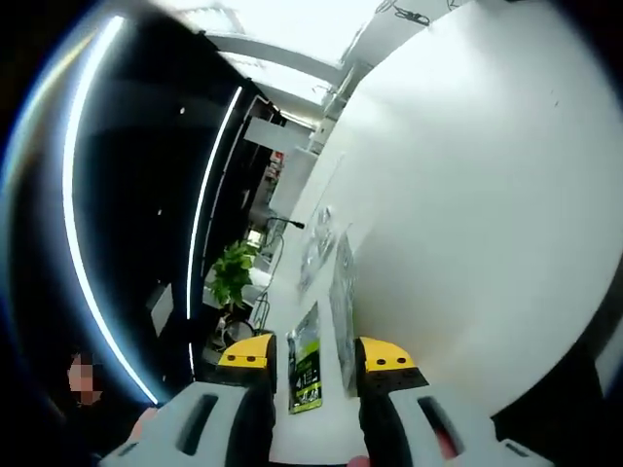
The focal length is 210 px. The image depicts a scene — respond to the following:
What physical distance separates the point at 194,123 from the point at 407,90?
3.473 m

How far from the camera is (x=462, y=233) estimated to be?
0.104 metres

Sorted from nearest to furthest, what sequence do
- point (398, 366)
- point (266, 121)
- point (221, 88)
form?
point (398, 366) < point (221, 88) < point (266, 121)

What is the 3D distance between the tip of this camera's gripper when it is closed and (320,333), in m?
0.126

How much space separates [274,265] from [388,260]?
998mm

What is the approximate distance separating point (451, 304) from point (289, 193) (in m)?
1.219

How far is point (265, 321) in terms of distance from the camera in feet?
2.315

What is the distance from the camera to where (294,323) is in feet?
1.170

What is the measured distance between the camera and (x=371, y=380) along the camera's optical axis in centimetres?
6.5

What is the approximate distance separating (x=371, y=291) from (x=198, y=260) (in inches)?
214.11

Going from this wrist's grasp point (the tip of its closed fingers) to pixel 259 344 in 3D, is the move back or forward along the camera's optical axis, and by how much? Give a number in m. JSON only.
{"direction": "back", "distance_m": 0.036}

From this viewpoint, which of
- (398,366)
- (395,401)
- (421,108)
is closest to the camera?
(395,401)

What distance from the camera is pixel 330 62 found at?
1453 mm

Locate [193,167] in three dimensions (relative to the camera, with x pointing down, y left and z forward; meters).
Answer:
(-1.278, 2.302, 2.971)

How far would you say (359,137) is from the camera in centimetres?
40.5

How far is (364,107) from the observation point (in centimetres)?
46.7

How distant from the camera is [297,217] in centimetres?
87.1

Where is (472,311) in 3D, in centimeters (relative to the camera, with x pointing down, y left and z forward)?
(3.6, -7.5, 7.9)

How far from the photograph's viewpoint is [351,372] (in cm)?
14.1

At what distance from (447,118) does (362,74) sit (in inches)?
69.67

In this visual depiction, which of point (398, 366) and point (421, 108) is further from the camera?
point (421, 108)

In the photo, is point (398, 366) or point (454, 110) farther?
point (454, 110)

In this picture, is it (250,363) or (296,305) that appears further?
(296,305)

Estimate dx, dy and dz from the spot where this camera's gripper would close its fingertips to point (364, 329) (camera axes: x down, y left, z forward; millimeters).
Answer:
(21, -24, 34)

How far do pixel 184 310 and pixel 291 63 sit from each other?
5444 millimetres

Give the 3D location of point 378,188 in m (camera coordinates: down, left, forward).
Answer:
(-0.062, -0.066, 0.236)

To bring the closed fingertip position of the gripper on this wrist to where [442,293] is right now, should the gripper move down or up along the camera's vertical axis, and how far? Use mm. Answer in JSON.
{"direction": "up", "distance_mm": 24}
